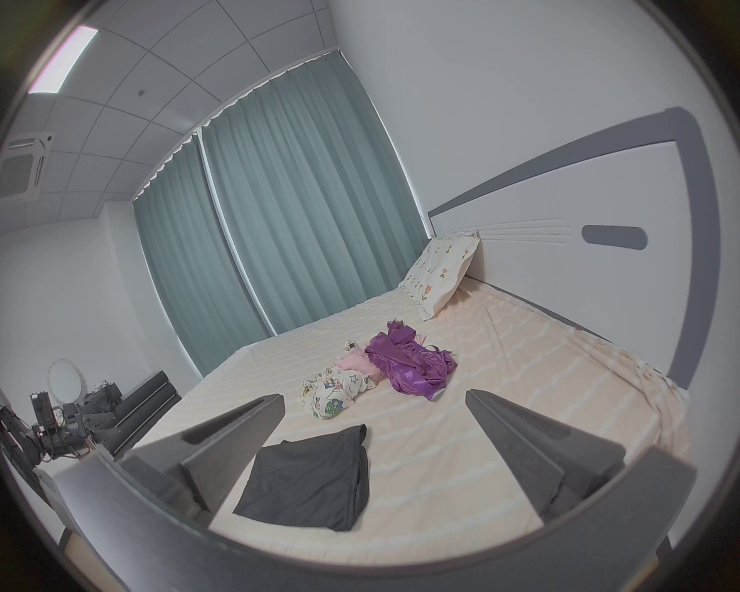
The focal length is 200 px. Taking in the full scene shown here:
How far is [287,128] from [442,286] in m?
1.971

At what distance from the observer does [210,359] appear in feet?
6.952

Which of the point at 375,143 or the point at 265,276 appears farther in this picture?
the point at 265,276

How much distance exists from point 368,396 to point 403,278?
140.4cm

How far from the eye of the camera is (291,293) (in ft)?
6.170

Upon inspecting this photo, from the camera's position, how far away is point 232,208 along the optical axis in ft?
5.411

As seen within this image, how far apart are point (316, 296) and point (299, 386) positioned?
48.33 inches

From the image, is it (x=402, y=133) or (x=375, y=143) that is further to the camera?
(x=375, y=143)

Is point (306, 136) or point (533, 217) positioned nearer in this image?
point (533, 217)

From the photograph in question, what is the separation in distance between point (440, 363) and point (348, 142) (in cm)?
187.6

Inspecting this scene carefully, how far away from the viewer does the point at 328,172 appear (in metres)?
1.573

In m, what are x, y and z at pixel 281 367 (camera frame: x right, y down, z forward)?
(-0.458, 0.371, 0.962)

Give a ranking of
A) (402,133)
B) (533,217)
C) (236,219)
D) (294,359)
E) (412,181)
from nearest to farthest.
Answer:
(533,217) → (294,359) → (402,133) → (412,181) → (236,219)

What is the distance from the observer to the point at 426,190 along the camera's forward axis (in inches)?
49.02

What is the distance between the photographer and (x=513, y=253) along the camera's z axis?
591 mm

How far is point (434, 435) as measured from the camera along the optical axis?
0.351m

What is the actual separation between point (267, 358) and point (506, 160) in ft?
4.930

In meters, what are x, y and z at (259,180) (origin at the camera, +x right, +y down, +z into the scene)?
(-1.047, -1.104, 1.583)

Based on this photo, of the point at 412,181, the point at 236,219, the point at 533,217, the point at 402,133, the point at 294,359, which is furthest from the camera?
the point at 236,219

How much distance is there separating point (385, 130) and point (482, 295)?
1641mm

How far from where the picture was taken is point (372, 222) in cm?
170.1

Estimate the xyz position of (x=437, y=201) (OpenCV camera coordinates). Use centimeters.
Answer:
(41.8, -58.9, 113.1)

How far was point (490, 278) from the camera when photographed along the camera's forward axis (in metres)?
0.819
